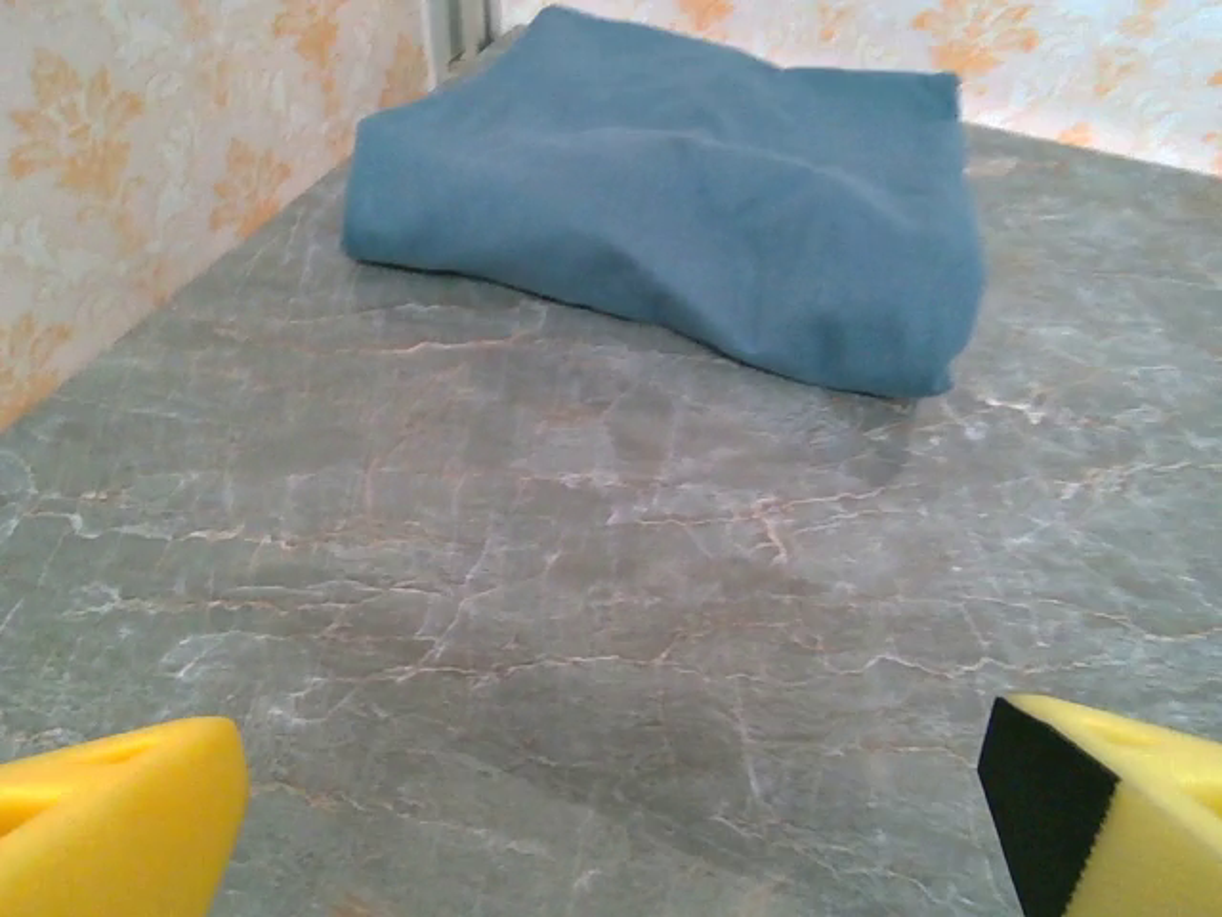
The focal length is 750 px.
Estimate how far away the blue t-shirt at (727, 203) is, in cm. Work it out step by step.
Physical size ≈ 21.3 cm
Edge pixels: (355, 139), (982, 248)
Size in the image = √((982 - 355)² + (248 - 139)²) = 636 px
Distance = focal length × physical size / size in the image = 750 × 21.3 / 636 = 25.1 cm
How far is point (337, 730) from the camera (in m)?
0.17
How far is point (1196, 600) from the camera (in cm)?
20.8
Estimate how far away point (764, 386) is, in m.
0.25
